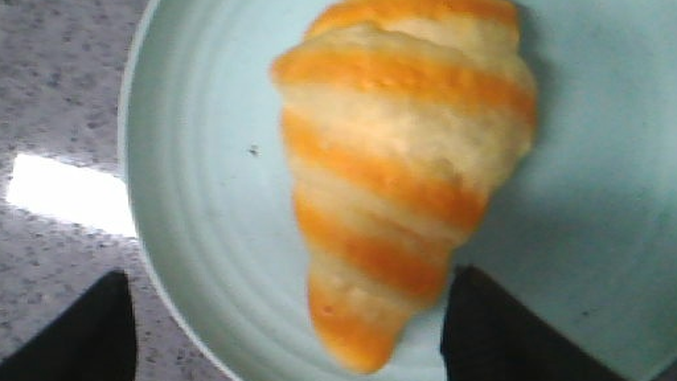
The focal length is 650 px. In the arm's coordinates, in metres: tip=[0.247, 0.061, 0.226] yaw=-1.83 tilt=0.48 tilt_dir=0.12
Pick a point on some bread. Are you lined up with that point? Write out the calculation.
Bread: pixel (406, 85)
Where the gripper would land: (350, 269)
Offset right in the picture ≈ 0.020 m
Offset up in the picture ≈ 0.053 m
Picture right, in the arm's axes = (cos(yaw), sin(yaw)) = (cos(-1.83), sin(-1.83)) = (-0.256, -0.967)
Picture up, in the arm's axes = (-sin(yaw), cos(yaw)) = (0.967, -0.256)
Move = offset right × picture right + offset up × picture up = 0.020 × (-0.256, -0.967) + 0.053 × (0.967, -0.256) = (0.046, -0.033) m
New position = tip + move = (0.247, 0.061) + (0.046, -0.033) = (0.293, 0.028) m
Length of the move = √(0.046² + (-0.033)²) = 0.057 m
Lined up (within 0.02 m)? 0.057 ≥ 0.02, so no
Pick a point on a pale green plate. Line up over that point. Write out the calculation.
Pale green plate: pixel (600, 236)
Where the gripper would land: (350, 269)
Offset right in the picture ≈ 0.079 m
Offset up in the picture ≈ 0.006 m
Picture right, in the arm's axes = (cos(yaw), sin(yaw)) = (cos(-1.83), sin(-1.83)) = (-0.256, -0.967)
Picture up, in the arm's axes = (-sin(yaw), cos(yaw)) = (0.967, -0.256)
Move = offset right × picture right + offset up × picture up = 0.079 × (-0.256, -0.967) + 0.006 × (0.967, -0.256) = (-0.014, -0.078) m
New position = tip + move = (0.247, 0.061) + (-0.014, -0.078) = (0.233, -0.017) m
Length of the move = √((-0.014)² + (-0.078)²) = 0.079 m
Already lined up (within 0.02 m)? 0.079 ≥ 0.02, so no
